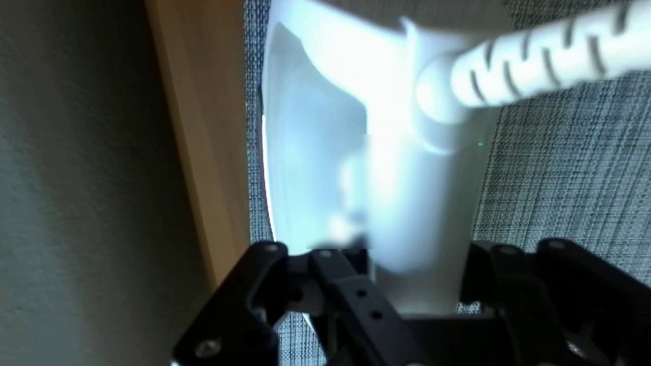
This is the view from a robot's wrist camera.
which is deeper the handle at (407, 193) or the surface at (89, 20)
Answer in a sentence.
Answer: Of the handle at (407, 193) and the surface at (89, 20), the one farther from the camera is the surface at (89, 20).
Which object has the greater depth, the surface at (368, 67) or the surface at (265, 200)? Answer in a sentence.
Answer: Given the surface at (368, 67) and the surface at (265, 200), the farther one from the lens is the surface at (265, 200).
Next, the distance between the handle at (407, 193) and the surface at (265, 200). In mm, please. Answer in a sentence.
Answer: The estimated distance from the surface at (265, 200) to the handle at (407, 193) is 154 millimeters.
Please report the distance between the lens and the surface at (552, 192). In mm, please. Answer in a sentence.
Answer: The photo places the surface at (552, 192) at a depth of 256 millimeters.
